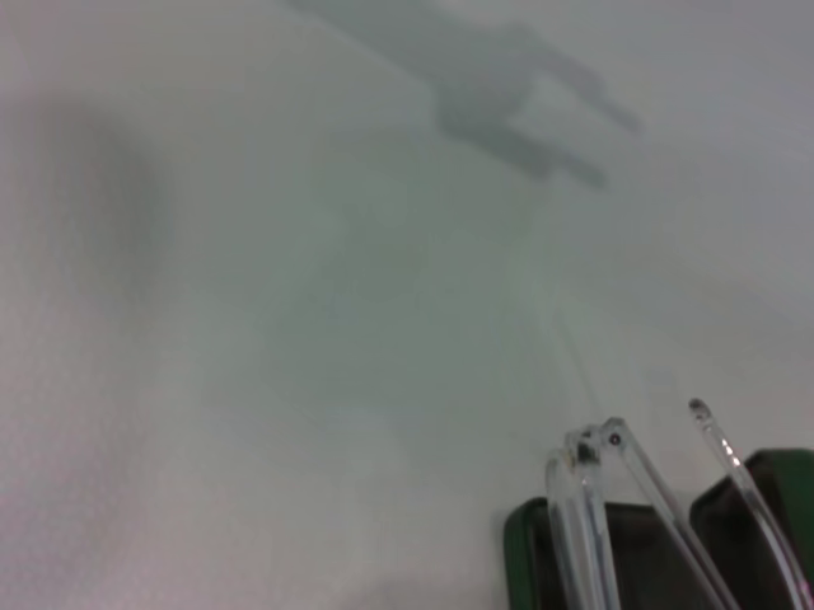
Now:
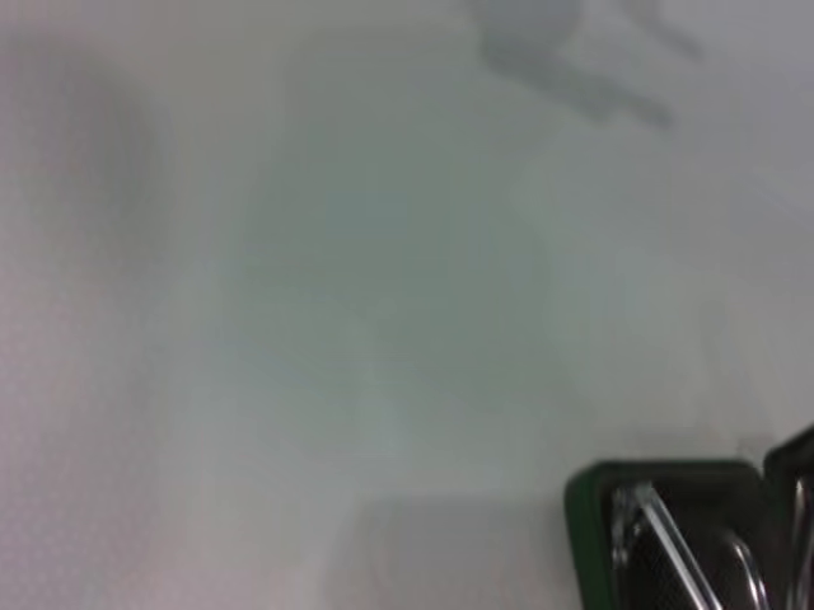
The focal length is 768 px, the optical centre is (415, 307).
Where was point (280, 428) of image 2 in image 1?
[245, 446]
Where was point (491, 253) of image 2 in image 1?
[455, 305]
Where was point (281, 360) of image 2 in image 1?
[252, 385]
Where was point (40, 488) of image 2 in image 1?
[22, 480]
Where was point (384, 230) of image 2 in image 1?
[358, 277]
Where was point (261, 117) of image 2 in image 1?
[256, 171]
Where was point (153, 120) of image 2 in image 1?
[159, 167]
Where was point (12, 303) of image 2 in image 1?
[16, 316]
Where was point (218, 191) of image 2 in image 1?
[210, 232]
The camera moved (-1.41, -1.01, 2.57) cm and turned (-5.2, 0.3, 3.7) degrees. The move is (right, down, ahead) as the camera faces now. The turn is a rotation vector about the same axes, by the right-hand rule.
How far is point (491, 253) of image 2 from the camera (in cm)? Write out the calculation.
Same point in image 1: (455, 305)
Lens distortion: small
Corrected for the turn = (455, 305) rotated by (5.2, -0.3, -3.7) degrees = (449, 233)
Disparity in x = 449 − 491 = -42 px
Pixels from centre = 449 − 415 = 34 px
Depth = (focal length × move right − pixels from centre × move ahead) ÷ disparity = (768 × (-1.41) − 34 × 2.57) ÷ (-42) = (-1082.88 − 87.38) ÷ (-42) = -1170.26 ÷ (-42) = 27.9 cm
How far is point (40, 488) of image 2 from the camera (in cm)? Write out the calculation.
Same point in image 1: (22, 480)
Lens distortion: small
Corrected for the turn = (22, 480) rotated by (5.2, -0.3, -3.7) degrees = (33, 433)
Disparity in y = 433 − 488 = -55 px
Pixels from centre = 433 − 307 = 126 px
Depth = (focal length × move down − pixels from centre × move ahead) ÷ disparity = (768 × (-1.01) − 126 × 2.57) ÷ (-55) = (-775.68 − 323.82) ÷ (-55) = -1099.5 ÷ (-55) = 20.0 cm
